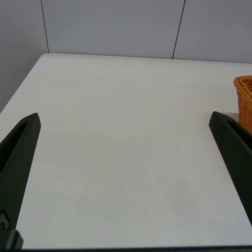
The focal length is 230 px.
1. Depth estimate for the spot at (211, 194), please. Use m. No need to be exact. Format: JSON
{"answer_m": 0.35}
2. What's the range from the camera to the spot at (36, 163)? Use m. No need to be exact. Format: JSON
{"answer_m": 0.36}
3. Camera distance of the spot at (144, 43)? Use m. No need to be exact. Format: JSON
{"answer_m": 0.68}
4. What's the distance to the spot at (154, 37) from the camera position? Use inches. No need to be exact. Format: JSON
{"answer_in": 26}
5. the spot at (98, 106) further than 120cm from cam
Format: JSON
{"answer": false}
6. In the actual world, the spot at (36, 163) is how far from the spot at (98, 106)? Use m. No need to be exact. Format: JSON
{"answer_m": 0.19}
